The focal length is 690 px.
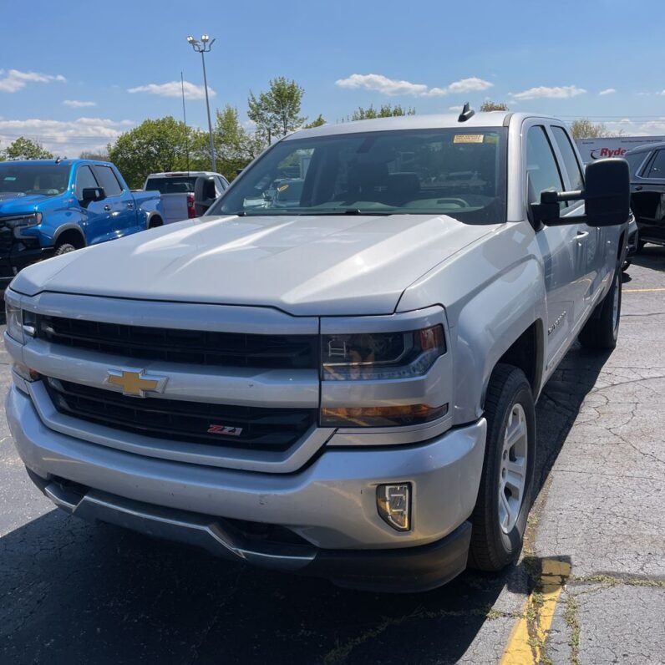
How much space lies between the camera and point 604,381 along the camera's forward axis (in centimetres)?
536

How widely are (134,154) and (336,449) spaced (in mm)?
53309

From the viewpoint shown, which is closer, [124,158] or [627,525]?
[627,525]

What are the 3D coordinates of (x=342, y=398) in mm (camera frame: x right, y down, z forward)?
(31, 199, 2053)

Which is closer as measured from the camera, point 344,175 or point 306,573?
point 306,573

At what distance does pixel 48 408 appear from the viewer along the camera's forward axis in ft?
8.66

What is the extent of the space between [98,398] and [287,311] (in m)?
0.87

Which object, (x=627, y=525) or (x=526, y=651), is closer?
(x=526, y=651)

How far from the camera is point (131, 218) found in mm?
11039

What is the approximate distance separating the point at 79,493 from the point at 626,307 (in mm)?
7073

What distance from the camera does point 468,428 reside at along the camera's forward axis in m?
2.24

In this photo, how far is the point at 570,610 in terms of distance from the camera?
8.56 feet

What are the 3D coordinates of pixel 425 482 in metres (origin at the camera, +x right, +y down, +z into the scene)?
(0.28, 0.45, 2.07)

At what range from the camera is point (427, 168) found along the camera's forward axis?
3574mm

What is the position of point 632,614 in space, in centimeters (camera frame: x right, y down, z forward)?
(113, 106, 258)

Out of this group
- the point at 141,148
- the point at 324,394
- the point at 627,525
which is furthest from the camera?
the point at 141,148

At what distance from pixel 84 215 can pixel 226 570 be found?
25.2 ft

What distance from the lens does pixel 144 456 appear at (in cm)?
237

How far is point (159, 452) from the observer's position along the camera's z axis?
2.31 metres

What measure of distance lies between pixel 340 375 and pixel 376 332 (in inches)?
6.6

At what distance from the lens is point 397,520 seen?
2119 millimetres

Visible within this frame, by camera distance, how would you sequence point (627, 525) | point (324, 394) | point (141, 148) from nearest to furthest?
point (324, 394)
point (627, 525)
point (141, 148)

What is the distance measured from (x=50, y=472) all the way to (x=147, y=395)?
64 cm
